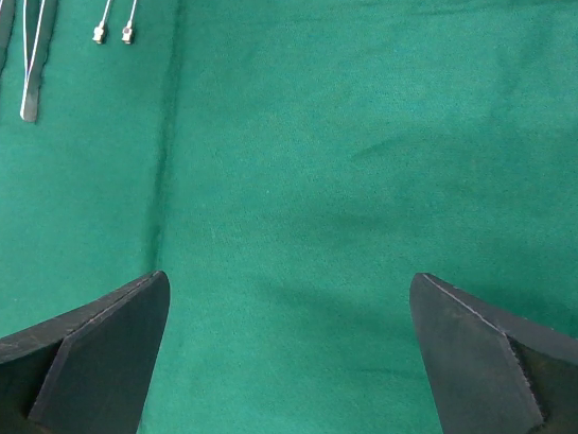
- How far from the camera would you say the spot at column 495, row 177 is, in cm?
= 19.7
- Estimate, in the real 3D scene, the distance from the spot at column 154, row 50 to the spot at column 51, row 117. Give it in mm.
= 89
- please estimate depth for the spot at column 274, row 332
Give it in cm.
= 23.1
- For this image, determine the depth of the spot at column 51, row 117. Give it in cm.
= 28.0
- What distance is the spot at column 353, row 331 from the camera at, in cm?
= 21.7
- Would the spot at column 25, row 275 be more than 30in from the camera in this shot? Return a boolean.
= false
